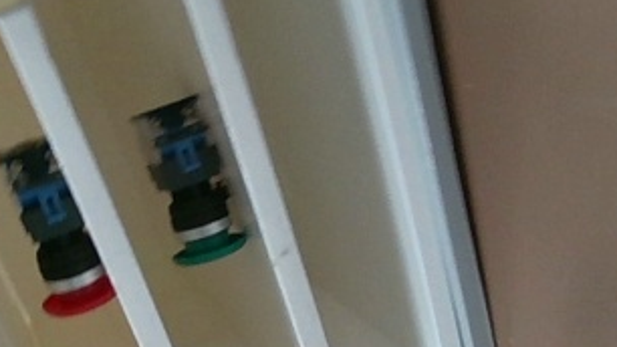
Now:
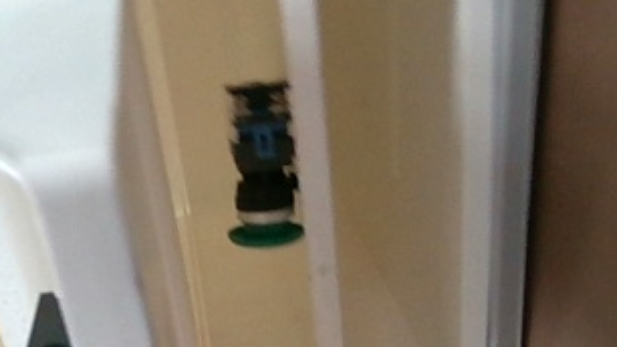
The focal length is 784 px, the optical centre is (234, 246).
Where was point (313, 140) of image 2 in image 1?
[244, 124]
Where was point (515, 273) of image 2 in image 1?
[456, 206]
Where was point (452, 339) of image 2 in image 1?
[414, 294]
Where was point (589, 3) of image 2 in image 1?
out of view
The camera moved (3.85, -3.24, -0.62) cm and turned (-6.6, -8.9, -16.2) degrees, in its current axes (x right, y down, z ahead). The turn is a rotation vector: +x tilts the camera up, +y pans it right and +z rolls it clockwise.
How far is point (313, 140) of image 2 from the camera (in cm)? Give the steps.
In image 1: (244, 124)
Lens distortion: small
Without the rotation = (244, 124) rotated by (6.6, 8.9, 16.2) degrees = (416, 53)
Parallax in x = 416 - 313 = 103 px
Pixels from centre = 416 - 234 = 182 px
Depth = (focal length × move right - pixels from centre × move ahead) / parallax = (784 × 3.85 - 182 × (-0.62)) / 103 = (3018.4 - (-112.84)) / 103 = 3131.24 / 103 = 30.4 cm
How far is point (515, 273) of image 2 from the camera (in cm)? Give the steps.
In image 1: (456, 206)
Lens distortion: small
Without the rotation = (456, 206) rotated by (6.6, 8.9, 16.2) degrees = (611, 197)
Parallax in x = 611 - 515 = 96 px
Pixels from centre = 611 - 234 = 377 px
Depth = (focal length × move right - pixels from centre × move ahead) / parallax = (784 × 3.85 - 377 × (-0.62)) / 96 = (3018.4 - (-233.74)) / 96 = 3252.14 / 96 = 33.9 cm
